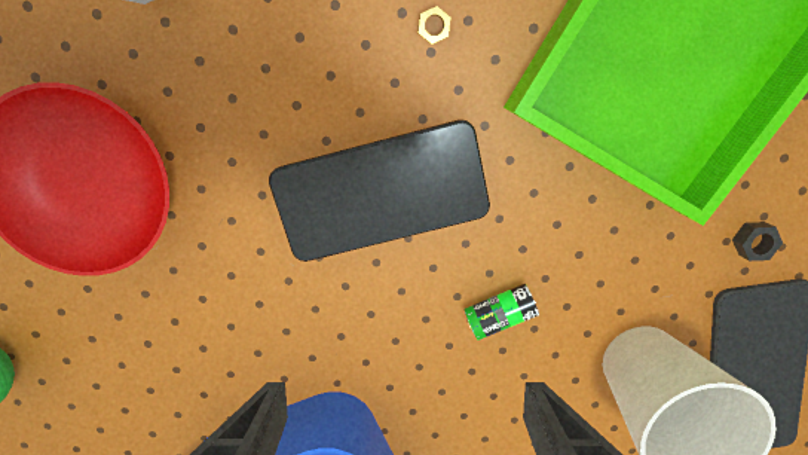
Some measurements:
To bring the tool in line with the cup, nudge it right.
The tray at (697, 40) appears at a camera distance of 36.4 centimeters.
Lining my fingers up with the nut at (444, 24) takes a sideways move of 2.5 centimeters right.
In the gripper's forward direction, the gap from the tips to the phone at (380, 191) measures 25.9 centimeters.
